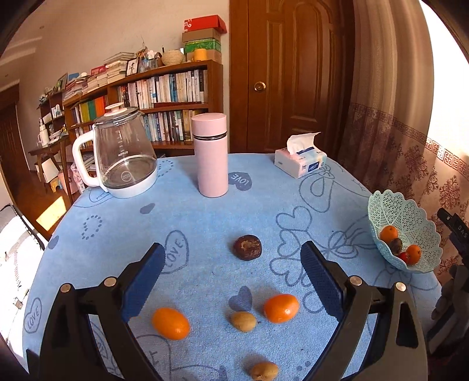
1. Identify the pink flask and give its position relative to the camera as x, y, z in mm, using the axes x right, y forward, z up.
(-39, 285, 109)
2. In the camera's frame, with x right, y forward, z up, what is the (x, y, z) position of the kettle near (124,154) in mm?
(-230, 329, 84)
